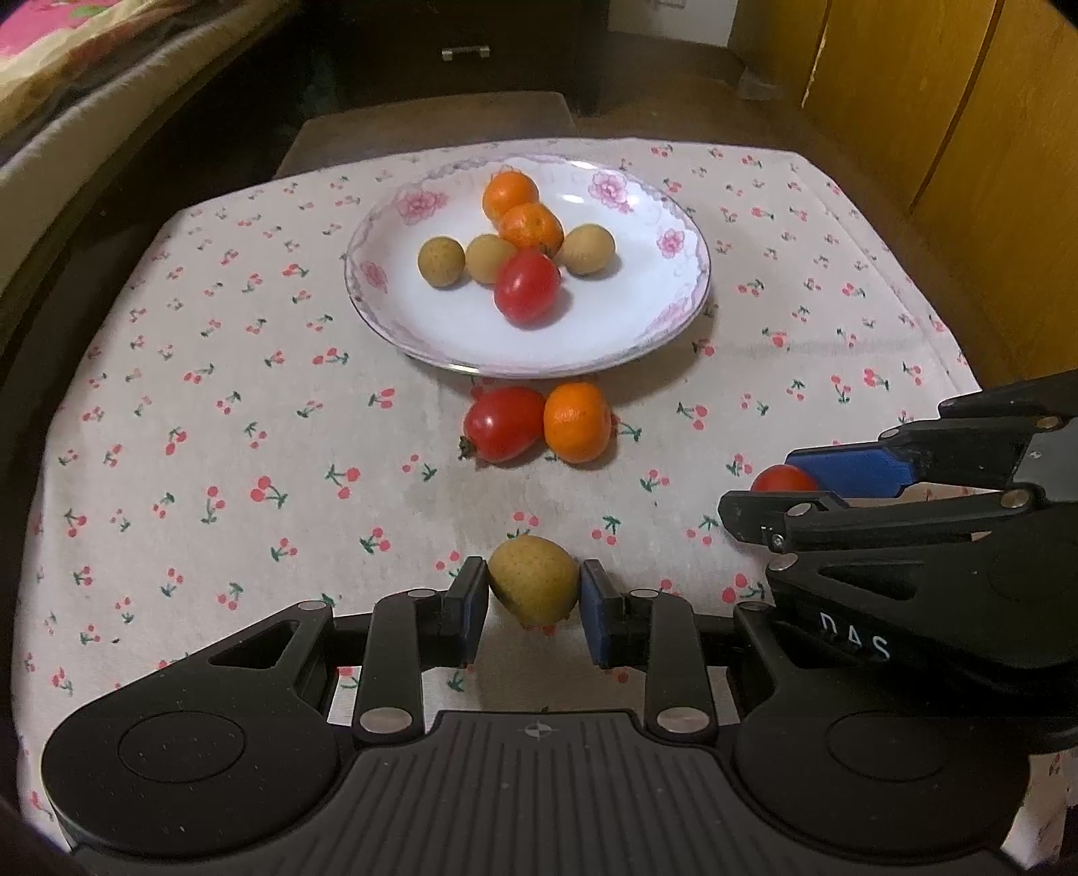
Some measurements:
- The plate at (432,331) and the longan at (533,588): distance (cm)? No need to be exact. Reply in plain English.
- Around 14 centimeters.
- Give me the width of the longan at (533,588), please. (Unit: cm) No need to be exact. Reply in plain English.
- About 3 centimeters, judging by the image.
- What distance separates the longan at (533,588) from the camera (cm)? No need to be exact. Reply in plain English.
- Roughly 14 centimeters from the viewpoint.
